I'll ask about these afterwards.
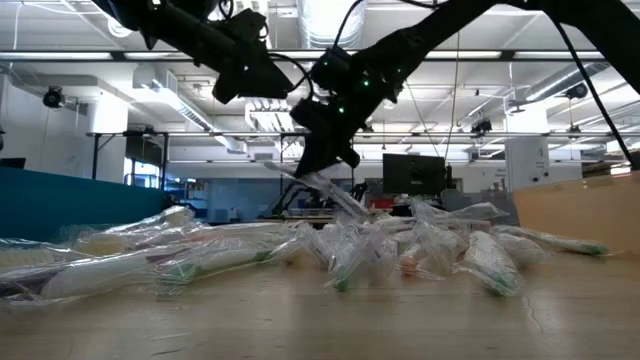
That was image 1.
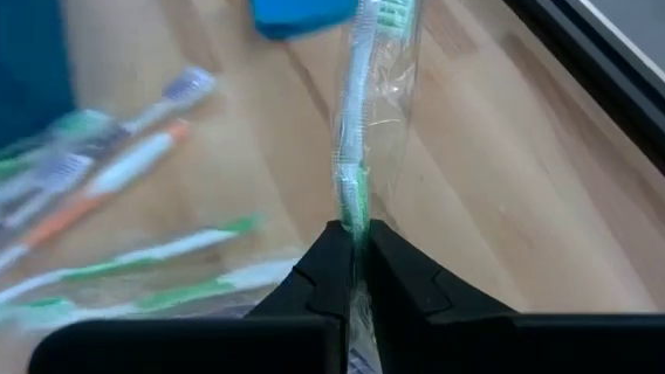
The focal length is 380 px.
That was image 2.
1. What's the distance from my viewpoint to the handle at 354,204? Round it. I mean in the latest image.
The depth is 4 in.
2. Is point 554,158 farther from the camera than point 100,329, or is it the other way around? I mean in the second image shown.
The farther one is point 554,158.
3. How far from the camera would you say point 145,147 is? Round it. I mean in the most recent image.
Roughly 10 in.
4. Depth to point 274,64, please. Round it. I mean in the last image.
About 10 in from the camera.
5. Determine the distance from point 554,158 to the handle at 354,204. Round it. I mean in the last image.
approx 6 in
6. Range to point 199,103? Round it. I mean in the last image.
10 in from the camera.
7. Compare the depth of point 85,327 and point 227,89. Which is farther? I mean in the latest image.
It's point 227,89.
